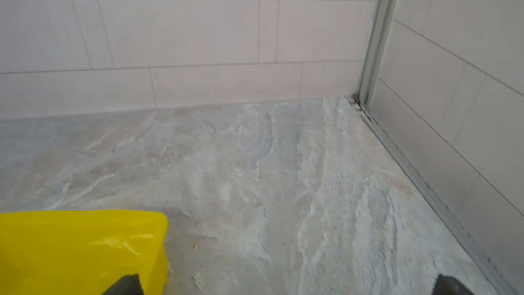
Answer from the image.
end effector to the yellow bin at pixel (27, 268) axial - 0.144 meters
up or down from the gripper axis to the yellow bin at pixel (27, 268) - down
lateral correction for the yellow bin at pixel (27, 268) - left
